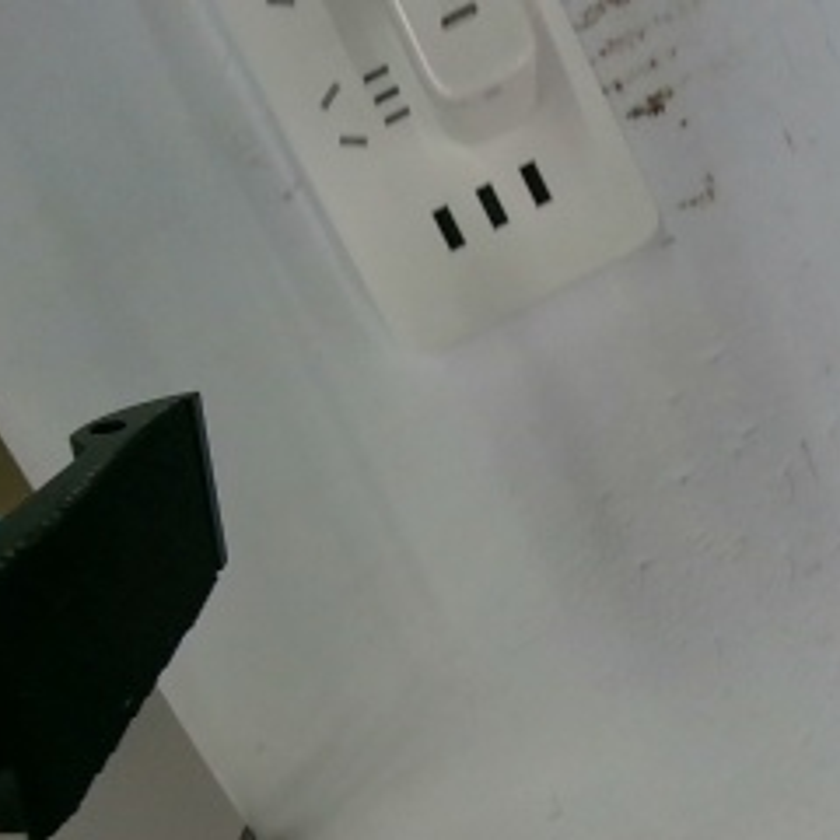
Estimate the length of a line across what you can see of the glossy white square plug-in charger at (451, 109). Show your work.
Actual size ≈ 8.4 cm
Opposite edges: (313, 182), (577, 44)
Size in the image = sqrt((577 - 313)^2 + (182 - 44)^2) = 298 px
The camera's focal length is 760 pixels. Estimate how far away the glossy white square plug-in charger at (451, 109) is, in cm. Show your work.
Depth = focal length * actual size / size in the image = 760 * 8.4 / 298 = 21.4 cm
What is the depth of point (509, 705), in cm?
27.0
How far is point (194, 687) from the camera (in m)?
0.26
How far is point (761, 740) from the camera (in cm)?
27.7
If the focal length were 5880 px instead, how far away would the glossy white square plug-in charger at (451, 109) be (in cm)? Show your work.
Depth = focal length * actual size / size in the image = 5880 * 8.4 / 298 = 165.7 cm
